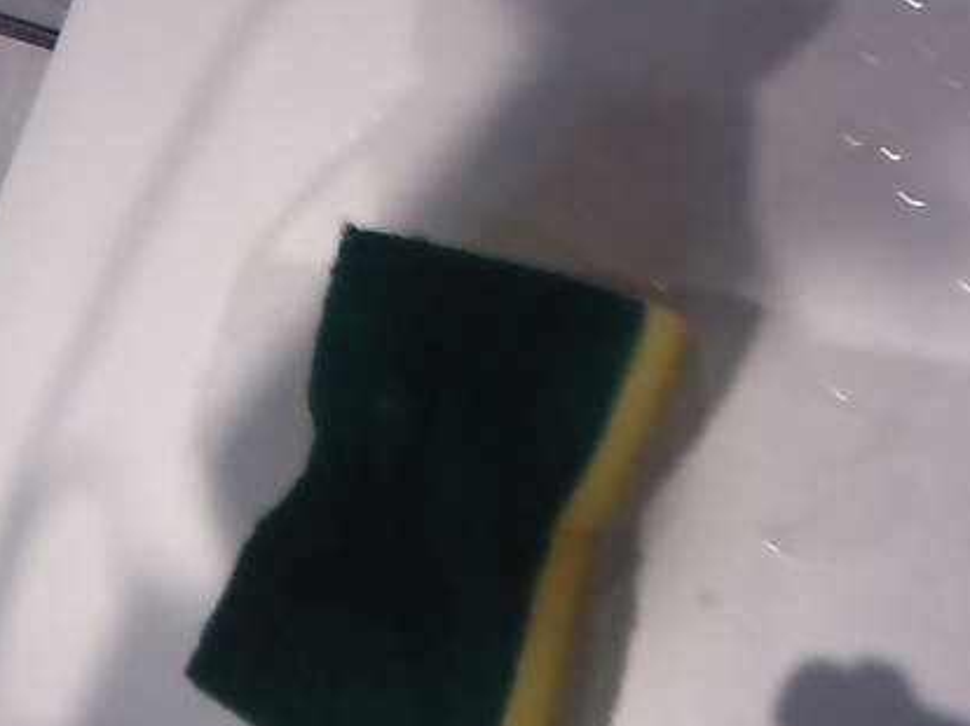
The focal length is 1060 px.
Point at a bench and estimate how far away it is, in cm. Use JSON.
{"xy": [19, 605], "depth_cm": 31.6}
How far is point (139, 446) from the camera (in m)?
0.29
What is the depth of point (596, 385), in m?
0.19
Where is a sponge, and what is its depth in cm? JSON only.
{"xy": [434, 525], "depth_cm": 20.1}
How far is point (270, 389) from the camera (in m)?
0.27
